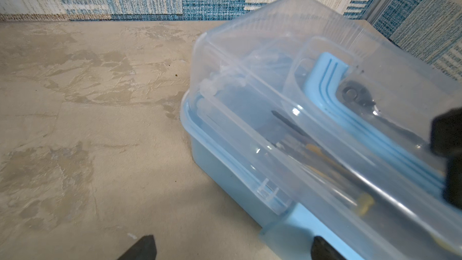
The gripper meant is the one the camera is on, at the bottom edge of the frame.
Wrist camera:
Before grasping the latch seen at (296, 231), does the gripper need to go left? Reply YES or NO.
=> NO
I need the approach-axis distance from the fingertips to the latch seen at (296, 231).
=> about 1.1 centimeters
